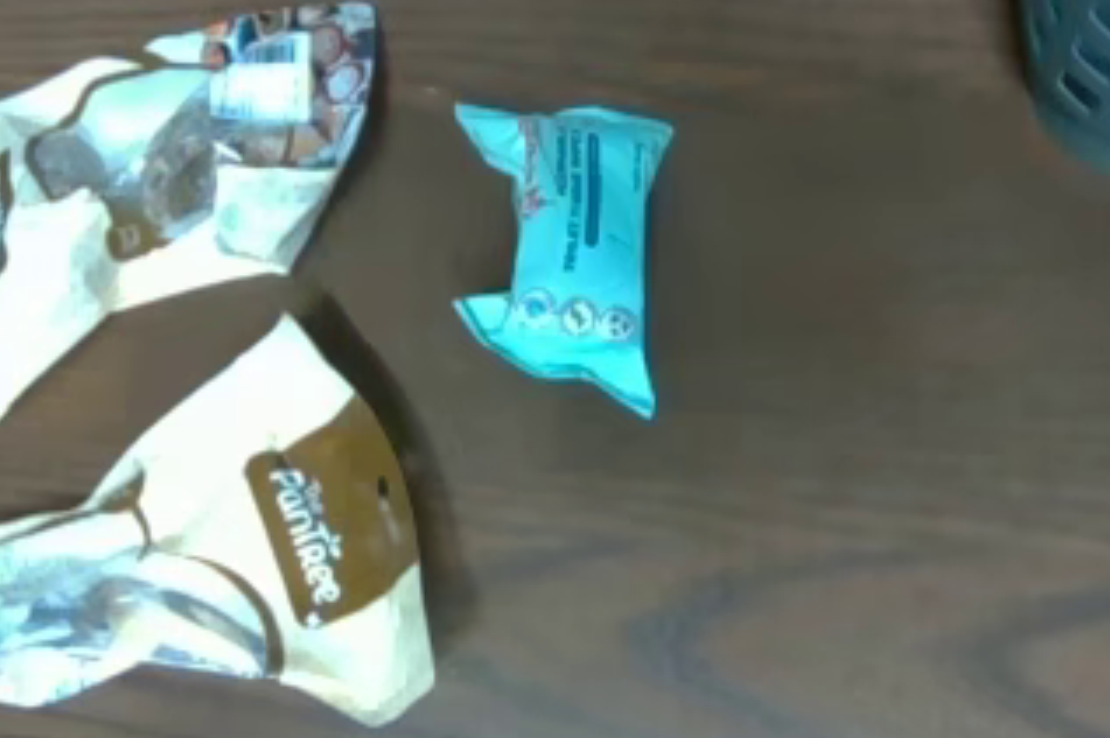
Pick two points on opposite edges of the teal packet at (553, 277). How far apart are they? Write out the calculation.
Physical size ≈ 10.2 cm
Edges: (547, 379), (564, 114)
Size in pixels = √((564 − 547)² + (379 − 114)²) = 266 px
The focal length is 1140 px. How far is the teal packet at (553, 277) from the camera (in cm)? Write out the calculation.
Depth = focal length × physical size ÷ size in pixels = 1140 × 10.2 ÷ 266 = 43.7 cm
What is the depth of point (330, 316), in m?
0.468
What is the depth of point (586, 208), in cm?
41.2
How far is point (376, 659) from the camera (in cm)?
40.2
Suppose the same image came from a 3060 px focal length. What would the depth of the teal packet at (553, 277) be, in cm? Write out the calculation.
Depth = focal length × physical size ÷ size in pixels = 3060 × 10.2 ÷ 266 = 117.3 cm
